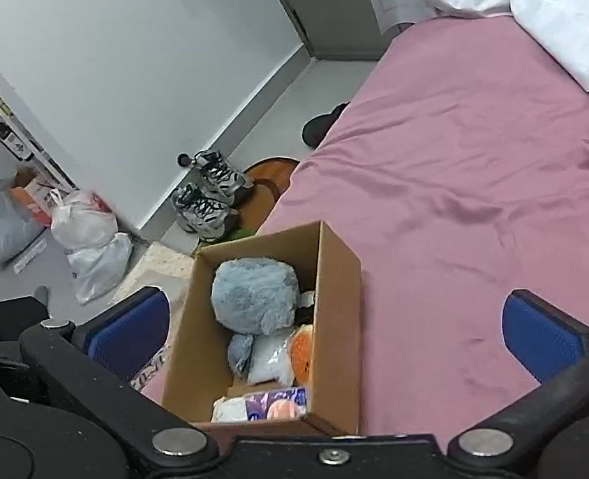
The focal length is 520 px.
- grey-blue plush pixel: 254,293
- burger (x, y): can't see any burger
- box in frame: yes
- camera depth of the spot at 523,223: 46.6 centimetres
